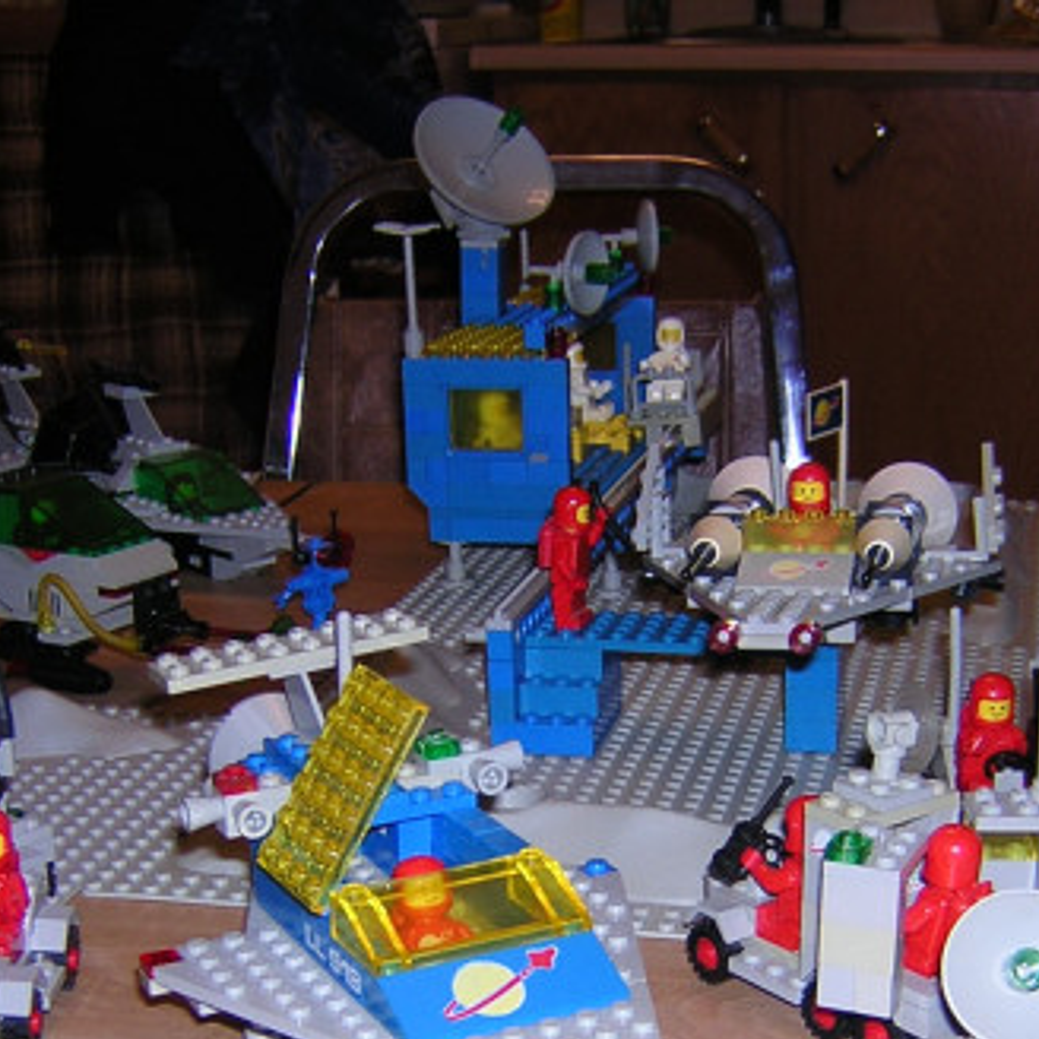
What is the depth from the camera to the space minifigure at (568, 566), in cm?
65.5
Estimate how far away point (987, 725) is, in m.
0.563
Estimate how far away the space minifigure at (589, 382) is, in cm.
84.0
